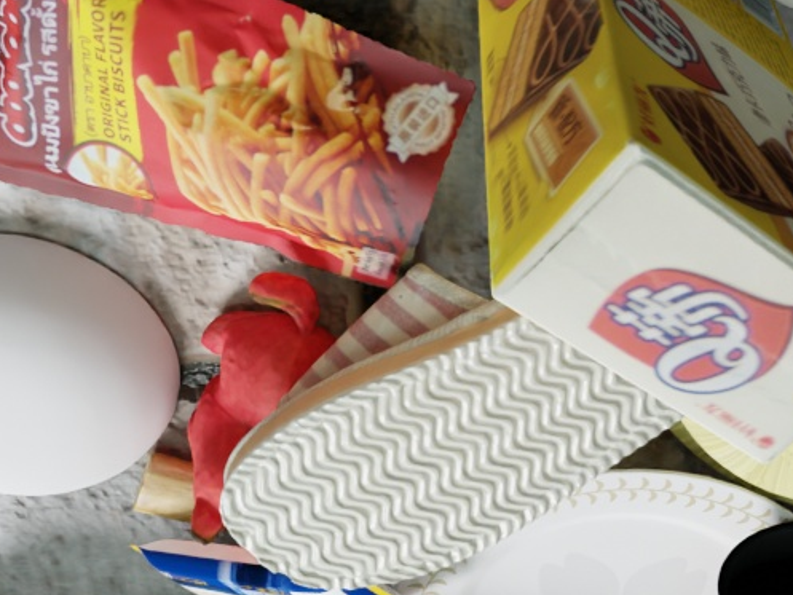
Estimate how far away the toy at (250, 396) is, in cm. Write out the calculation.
Edges: (318, 306), (190, 523)
Physical size ≈ 11.3 cm
Apparent size = sqrt((318 - 190)^2 + (523 - 306)^2) = 252 px
Focal length ≈ 1460 px
Depth = focal length * physical size / apparent size = 1460 * 11.3 / 252 = 65.5 cm
